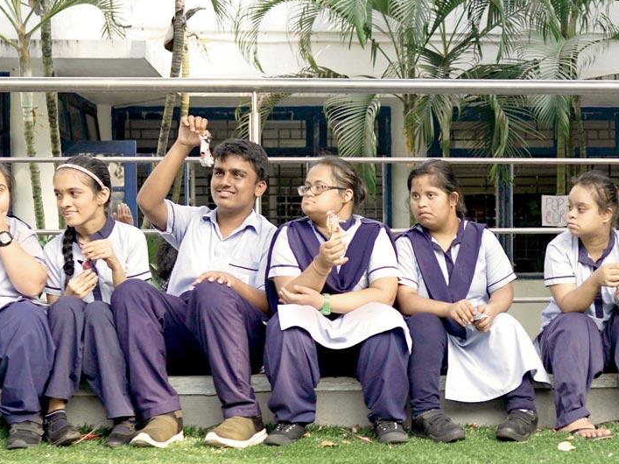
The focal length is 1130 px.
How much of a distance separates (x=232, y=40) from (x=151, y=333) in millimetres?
6413

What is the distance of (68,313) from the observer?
3.23 meters

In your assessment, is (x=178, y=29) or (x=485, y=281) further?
(x=178, y=29)

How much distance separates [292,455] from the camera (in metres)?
2.99

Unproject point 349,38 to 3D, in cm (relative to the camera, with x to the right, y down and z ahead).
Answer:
(32, -153, 899)

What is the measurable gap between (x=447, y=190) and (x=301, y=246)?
0.48 metres

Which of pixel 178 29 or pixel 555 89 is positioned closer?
pixel 555 89

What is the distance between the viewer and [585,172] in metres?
3.61

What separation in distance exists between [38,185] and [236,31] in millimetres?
2236

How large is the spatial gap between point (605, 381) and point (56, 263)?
170cm

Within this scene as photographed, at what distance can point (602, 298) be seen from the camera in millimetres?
3430

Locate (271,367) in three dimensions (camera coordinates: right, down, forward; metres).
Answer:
(-0.11, 0.38, 3.18)

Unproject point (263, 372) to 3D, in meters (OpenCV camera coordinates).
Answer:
(-0.14, 0.42, 3.43)

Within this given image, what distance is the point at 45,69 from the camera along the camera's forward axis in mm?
7772

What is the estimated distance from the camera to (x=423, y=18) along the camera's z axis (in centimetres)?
798

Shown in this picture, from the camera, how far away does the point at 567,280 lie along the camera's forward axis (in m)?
3.44

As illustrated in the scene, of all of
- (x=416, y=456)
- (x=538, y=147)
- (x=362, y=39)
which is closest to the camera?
(x=416, y=456)

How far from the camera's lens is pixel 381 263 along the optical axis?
337 cm

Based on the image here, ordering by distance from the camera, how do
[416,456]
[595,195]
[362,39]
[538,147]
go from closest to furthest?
[416,456] < [595,195] < [362,39] < [538,147]

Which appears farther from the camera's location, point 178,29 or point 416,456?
point 178,29

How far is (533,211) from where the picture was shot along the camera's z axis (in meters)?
9.69

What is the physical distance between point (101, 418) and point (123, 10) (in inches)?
252

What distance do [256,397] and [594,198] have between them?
119cm
